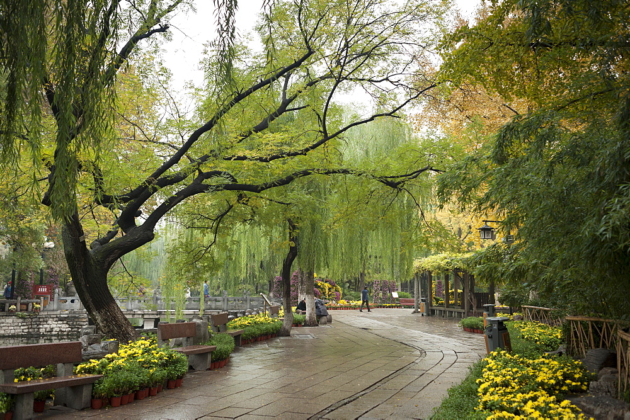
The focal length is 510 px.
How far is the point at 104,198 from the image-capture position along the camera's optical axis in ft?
29.8

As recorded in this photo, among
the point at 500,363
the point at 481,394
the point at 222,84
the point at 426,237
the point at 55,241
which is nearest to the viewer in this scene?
the point at 222,84

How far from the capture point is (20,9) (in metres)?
2.83

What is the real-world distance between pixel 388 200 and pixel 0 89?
36.5ft

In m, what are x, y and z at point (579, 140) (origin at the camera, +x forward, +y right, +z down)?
(4.50, 2.31, -0.61)

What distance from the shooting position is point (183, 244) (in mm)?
12547

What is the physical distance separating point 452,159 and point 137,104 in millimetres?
6681

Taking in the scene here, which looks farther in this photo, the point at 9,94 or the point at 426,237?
the point at 426,237

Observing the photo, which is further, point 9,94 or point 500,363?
point 500,363

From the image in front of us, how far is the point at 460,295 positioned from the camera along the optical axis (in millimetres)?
25891

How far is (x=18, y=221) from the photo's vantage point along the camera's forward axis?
14305 mm

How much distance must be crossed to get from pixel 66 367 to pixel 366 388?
13.1 feet

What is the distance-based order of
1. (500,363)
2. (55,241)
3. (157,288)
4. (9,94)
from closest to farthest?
(9,94)
(500,363)
(55,241)
(157,288)

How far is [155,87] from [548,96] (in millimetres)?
7334

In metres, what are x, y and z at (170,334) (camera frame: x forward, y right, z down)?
(8.57, -2.41, 2.08)

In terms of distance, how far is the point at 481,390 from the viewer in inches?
223

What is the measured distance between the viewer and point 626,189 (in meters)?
3.39

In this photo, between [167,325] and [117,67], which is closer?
[117,67]

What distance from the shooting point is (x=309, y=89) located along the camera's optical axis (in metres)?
9.89

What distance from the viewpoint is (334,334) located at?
16.5 m

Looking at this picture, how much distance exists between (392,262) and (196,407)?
1337cm

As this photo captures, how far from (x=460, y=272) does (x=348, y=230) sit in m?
10.4

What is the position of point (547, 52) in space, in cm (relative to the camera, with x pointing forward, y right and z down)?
(552, 249, -169)
